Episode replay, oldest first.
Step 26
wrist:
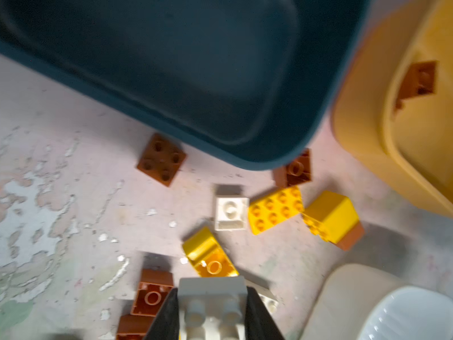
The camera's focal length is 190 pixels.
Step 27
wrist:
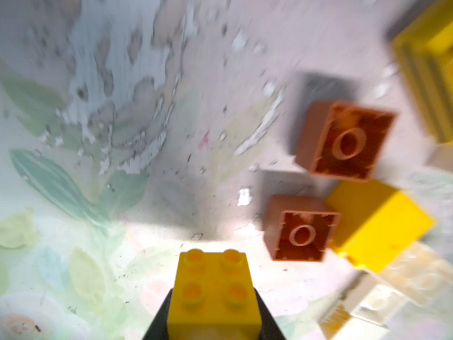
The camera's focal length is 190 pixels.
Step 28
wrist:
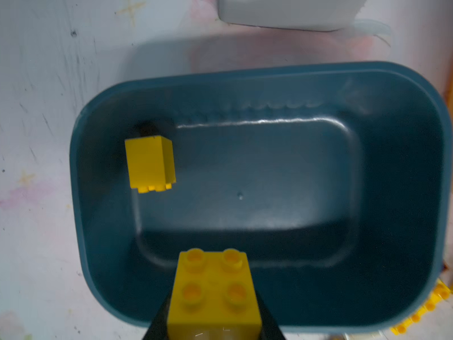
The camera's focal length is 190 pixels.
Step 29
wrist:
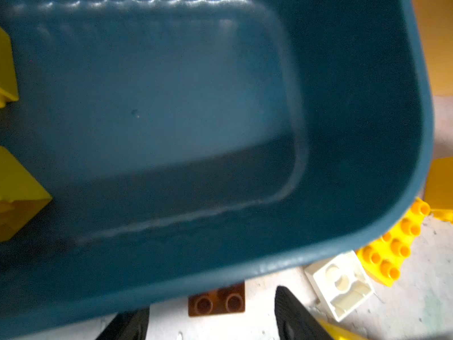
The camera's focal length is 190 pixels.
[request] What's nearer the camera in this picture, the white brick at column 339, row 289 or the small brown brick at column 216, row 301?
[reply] small brown brick
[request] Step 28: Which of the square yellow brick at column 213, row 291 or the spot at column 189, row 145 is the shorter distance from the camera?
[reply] square yellow brick at column 213, row 291
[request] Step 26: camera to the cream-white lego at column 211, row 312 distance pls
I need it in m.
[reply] 0.079
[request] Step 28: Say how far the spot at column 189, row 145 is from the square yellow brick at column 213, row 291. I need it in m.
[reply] 0.136
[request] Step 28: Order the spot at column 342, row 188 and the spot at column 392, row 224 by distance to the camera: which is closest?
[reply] spot at column 392, row 224
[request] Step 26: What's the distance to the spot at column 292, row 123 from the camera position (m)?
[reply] 0.161
